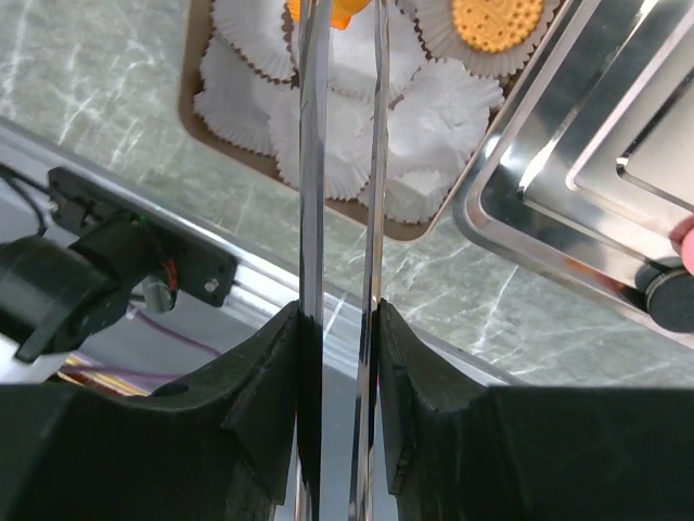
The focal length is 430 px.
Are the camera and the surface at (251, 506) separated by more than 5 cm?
yes

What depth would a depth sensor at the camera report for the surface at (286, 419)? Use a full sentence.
The range from the camera to the surface at (286, 419) is 11.0 cm.

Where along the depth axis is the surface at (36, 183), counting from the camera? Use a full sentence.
The surface at (36, 183) sits 42.5 cm from the camera.

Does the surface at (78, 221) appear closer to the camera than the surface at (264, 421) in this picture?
no

